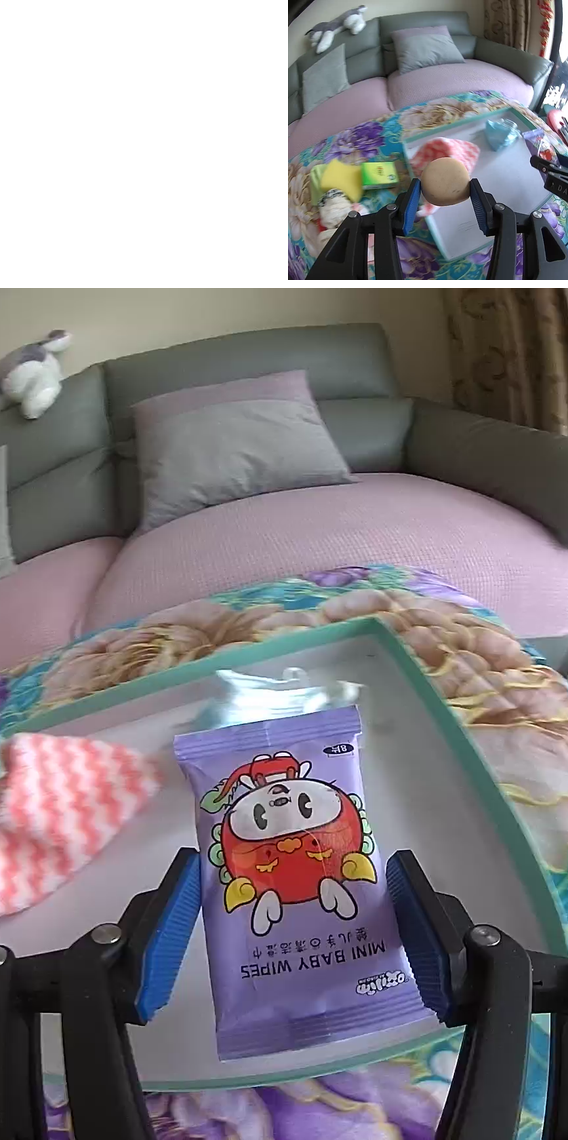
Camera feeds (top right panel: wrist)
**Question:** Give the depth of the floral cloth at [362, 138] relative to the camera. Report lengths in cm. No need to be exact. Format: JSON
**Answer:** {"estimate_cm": 30}

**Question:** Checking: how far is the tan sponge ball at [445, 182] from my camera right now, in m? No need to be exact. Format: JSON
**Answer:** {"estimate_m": 0.12}

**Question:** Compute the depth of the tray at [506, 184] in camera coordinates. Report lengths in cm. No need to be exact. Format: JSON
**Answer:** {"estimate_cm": 21}

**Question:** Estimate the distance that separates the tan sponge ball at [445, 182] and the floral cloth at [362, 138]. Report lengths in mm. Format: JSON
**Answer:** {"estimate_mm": 295}

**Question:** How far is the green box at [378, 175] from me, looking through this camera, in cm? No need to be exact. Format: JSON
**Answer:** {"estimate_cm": 20}

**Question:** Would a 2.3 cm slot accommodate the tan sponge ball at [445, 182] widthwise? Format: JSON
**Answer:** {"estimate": false}

